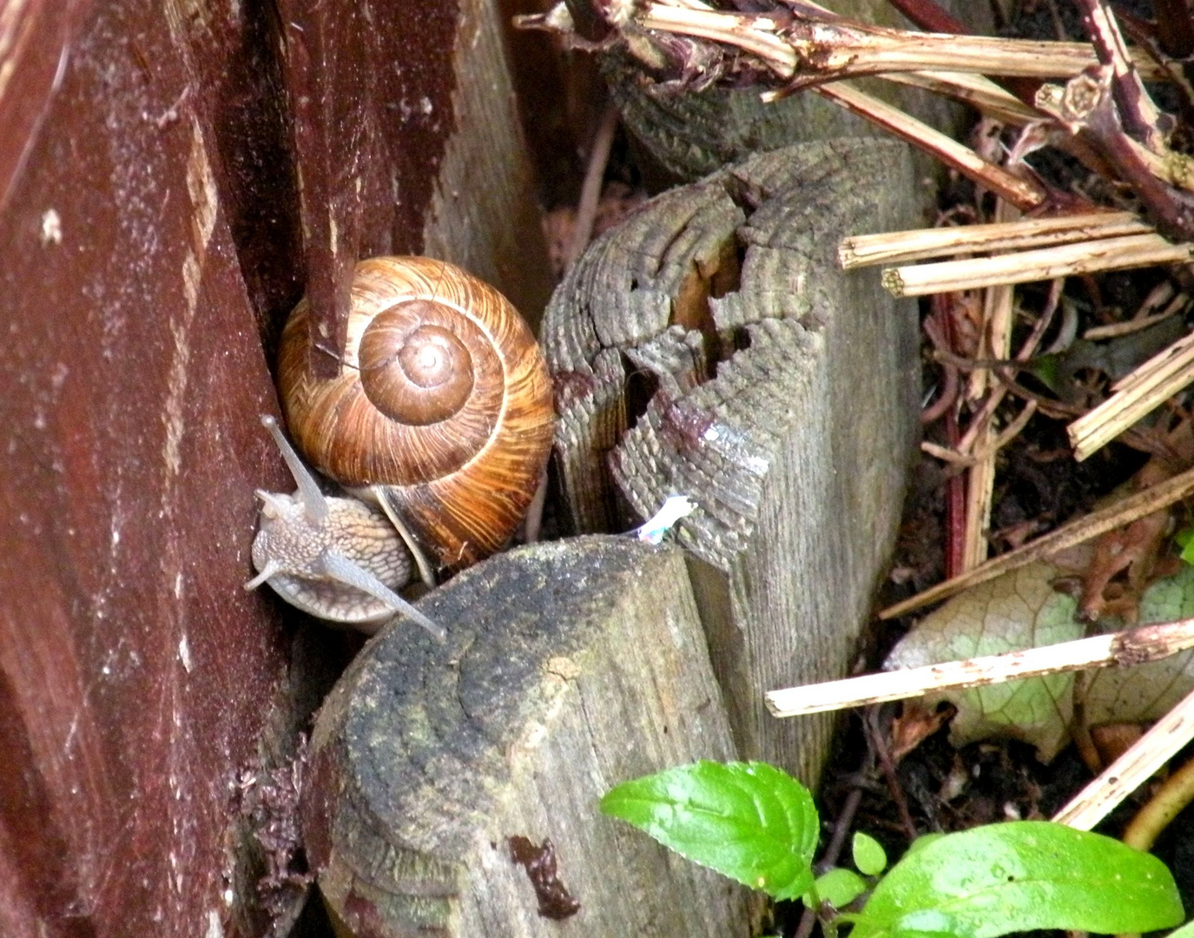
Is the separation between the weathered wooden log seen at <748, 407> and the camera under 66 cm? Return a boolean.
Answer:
true
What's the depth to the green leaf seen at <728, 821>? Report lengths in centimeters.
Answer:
27.6 cm
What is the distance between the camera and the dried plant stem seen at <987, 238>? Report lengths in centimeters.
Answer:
32.5 cm
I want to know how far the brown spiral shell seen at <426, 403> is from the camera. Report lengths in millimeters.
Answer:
317 mm
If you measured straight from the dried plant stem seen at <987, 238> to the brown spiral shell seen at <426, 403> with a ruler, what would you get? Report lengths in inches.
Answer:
3.4 in
